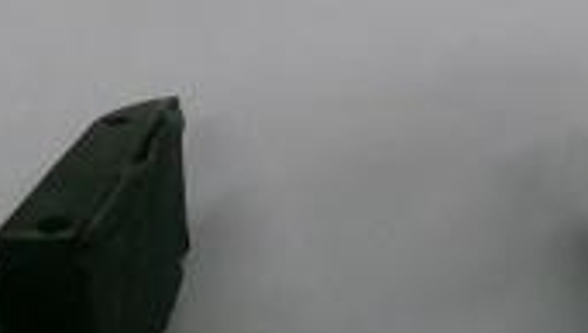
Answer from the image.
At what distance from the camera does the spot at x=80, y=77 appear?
17.0 cm.
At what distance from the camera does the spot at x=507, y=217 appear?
15.7 cm.
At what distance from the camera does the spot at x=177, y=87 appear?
17.0 cm.
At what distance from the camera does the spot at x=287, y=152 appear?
16.2 cm.
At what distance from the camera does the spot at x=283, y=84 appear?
17.2 cm.
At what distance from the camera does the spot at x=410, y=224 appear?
15.5 cm.
